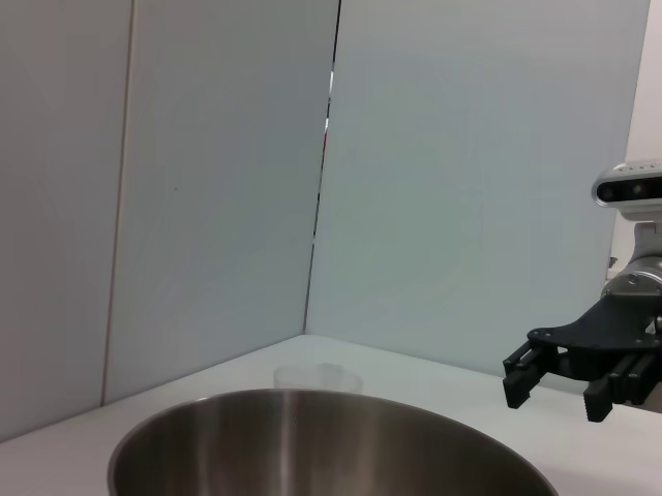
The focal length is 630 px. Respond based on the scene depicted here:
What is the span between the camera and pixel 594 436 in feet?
2.145

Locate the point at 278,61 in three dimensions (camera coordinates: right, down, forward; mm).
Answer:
(-56, -234, 781)

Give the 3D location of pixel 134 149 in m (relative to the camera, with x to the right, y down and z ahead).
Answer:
(-0.174, -0.094, 0.583)

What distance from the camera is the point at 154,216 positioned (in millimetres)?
620

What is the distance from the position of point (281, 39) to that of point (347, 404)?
1.695ft

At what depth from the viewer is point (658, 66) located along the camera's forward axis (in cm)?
207.2

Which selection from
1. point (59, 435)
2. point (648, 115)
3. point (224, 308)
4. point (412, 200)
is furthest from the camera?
point (648, 115)

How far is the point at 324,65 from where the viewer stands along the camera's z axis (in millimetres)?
888

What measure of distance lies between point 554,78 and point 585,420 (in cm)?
41.0

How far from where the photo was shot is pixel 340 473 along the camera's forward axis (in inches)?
15.83

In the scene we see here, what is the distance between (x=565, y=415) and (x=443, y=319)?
0.208 m

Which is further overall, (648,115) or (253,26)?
(648,115)

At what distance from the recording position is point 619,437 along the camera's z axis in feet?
2.157

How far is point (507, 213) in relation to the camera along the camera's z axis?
32.22 inches

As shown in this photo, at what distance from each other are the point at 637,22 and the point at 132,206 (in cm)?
61.3

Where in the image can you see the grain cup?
(318, 379)

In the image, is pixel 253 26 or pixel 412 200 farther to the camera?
pixel 412 200

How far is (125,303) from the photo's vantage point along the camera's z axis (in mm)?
602
